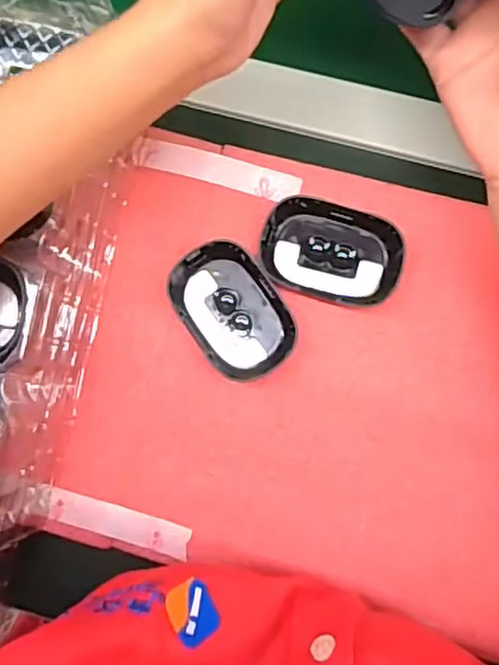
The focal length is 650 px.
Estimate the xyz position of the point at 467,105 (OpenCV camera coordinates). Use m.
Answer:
(0.114, -0.119, 0.340)

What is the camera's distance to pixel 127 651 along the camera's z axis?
26.4 centimetres

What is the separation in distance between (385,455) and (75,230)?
0.766 feet

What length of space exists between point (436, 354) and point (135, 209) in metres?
0.216

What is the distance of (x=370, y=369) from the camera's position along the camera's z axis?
41.6cm

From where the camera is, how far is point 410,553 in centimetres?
40.7

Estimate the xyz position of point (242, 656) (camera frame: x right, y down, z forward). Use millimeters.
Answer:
(-3, 139, 284)

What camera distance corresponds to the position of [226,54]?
31.1cm

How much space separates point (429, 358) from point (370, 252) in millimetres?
77

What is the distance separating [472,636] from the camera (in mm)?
395

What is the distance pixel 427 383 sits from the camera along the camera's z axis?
415 millimetres

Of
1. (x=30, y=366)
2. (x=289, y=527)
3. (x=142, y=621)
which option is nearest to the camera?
(x=142, y=621)

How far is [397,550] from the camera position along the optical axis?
407 mm

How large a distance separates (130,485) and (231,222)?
18.2 centimetres

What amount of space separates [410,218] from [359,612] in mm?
234

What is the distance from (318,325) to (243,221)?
0.084 m

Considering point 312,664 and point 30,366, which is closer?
point 312,664

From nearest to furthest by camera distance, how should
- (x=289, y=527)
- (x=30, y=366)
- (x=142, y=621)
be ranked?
(x=142, y=621) → (x=30, y=366) → (x=289, y=527)

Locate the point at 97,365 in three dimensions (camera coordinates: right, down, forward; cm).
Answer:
(-10.0, 2.1, 42.4)

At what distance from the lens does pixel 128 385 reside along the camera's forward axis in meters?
0.421

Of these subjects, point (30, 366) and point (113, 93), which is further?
point (30, 366)

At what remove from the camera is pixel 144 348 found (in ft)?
1.387
